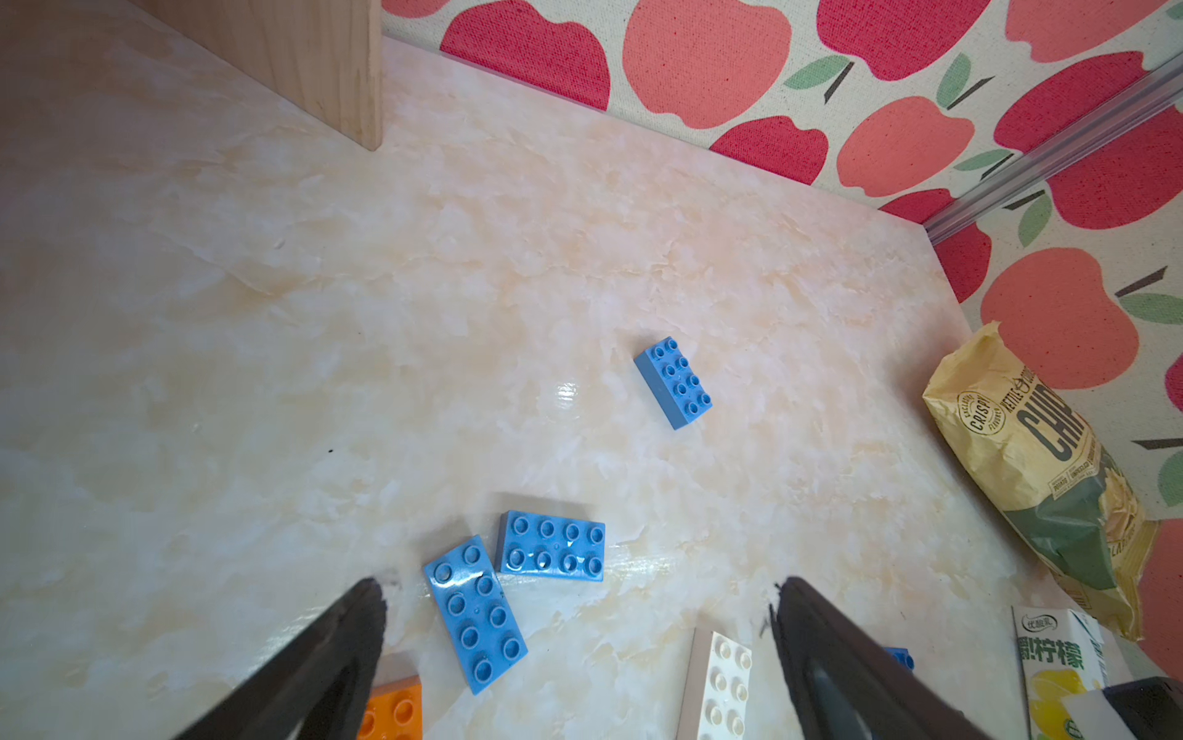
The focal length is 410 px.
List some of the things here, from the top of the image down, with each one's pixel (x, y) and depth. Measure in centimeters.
1. blue toy brick: [668, 375]; 32.7 cm
2. blue toy brick: [529, 544]; 24.2 cm
3. blue toy brick: [481, 624]; 21.8 cm
4. white yellow carton: [1060, 650]; 36.6 cm
5. white toy brick: [715, 697]; 24.9 cm

